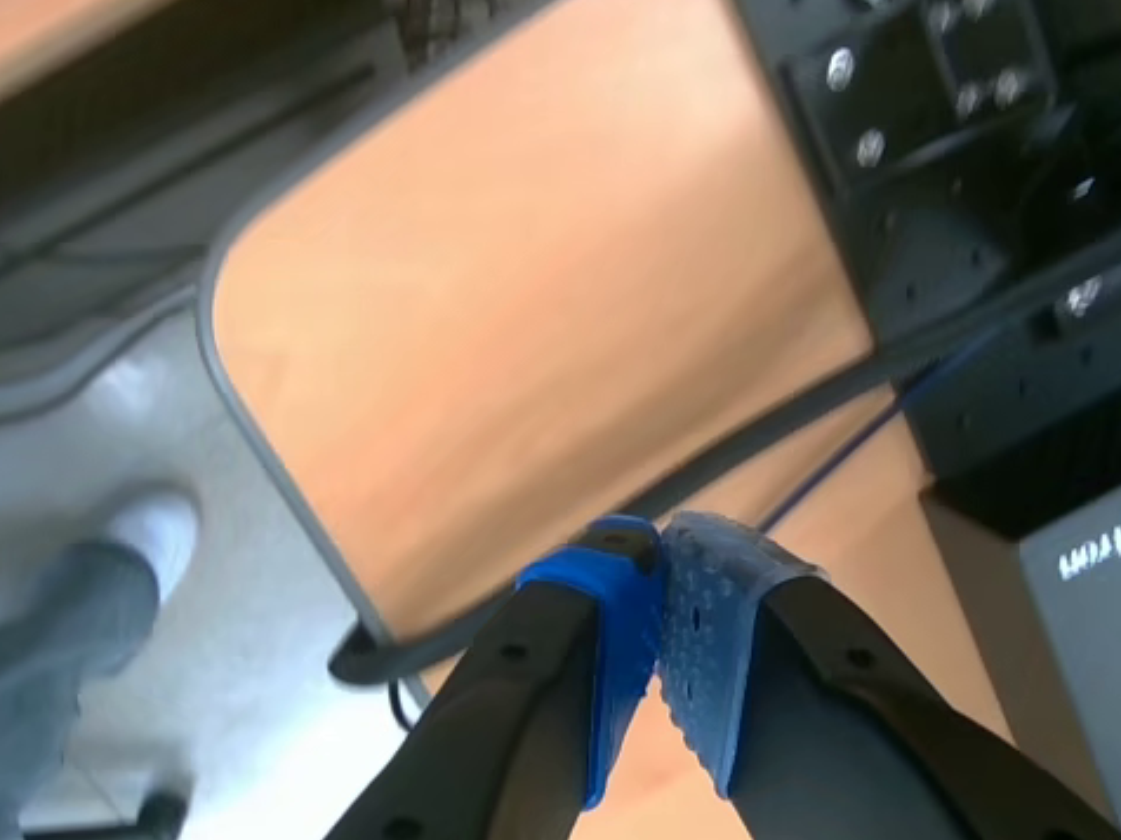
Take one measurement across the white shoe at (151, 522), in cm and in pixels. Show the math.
True size ≈ 9.5 cm
Endpoints: (132, 499), (187, 563)
Apparent size = √((187 − 132)² + (563 − 499)²) = 84 px
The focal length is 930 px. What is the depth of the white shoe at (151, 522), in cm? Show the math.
Depth = focal length × true size ÷ apparent size = 930 × 9.5 ÷ 84 = 105.2 cm
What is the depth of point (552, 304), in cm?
36.5
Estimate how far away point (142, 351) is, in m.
1.03
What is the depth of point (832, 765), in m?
0.09
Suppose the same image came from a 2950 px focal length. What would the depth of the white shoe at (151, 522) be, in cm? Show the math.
Depth = focal length × true size ÷ apparent size = 2950 × 9.5 ÷ 84 = 333.6 cm
